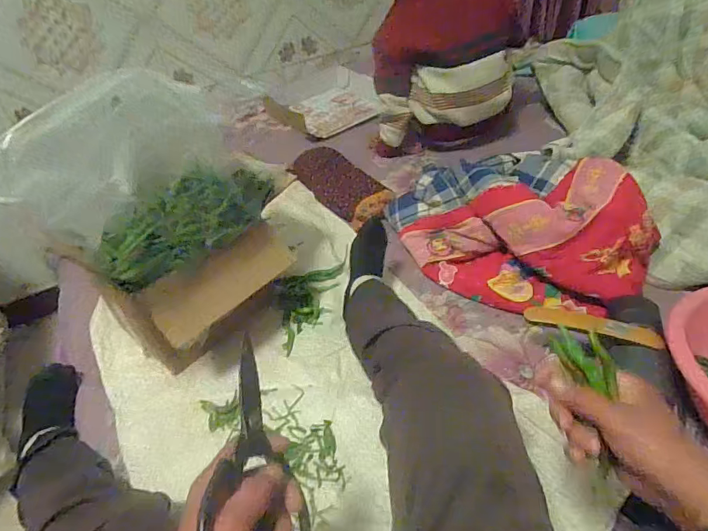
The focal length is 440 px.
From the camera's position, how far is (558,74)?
1265mm

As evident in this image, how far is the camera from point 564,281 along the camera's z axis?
0.717 m

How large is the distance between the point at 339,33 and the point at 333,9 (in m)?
0.086

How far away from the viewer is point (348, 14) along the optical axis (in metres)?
1.678

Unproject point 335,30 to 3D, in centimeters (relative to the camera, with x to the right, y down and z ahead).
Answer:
(-7.4, -91.3, 169.7)

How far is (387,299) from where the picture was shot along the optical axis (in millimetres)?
697

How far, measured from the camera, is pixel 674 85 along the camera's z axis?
1.199 meters

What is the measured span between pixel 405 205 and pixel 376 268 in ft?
0.714

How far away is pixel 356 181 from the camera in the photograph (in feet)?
3.467

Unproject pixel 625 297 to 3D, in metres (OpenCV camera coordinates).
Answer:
(0.433, 0.051, 0.696)

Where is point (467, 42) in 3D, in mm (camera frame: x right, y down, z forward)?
(295, -579, 1136)

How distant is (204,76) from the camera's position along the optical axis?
157.0 centimetres

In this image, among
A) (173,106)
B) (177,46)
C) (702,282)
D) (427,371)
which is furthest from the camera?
(177,46)

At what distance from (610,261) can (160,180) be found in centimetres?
72.0

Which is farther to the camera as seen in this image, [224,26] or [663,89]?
[224,26]

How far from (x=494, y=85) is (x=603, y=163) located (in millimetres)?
435

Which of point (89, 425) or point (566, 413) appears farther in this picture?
point (89, 425)

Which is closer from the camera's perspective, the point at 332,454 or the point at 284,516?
the point at 284,516

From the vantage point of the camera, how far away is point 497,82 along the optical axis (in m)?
1.108

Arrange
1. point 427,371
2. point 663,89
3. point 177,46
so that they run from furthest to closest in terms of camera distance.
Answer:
point 177,46
point 663,89
point 427,371

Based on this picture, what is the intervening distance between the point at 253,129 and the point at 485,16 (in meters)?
0.733

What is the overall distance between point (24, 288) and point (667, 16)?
218.4cm

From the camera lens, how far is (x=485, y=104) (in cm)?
112.7
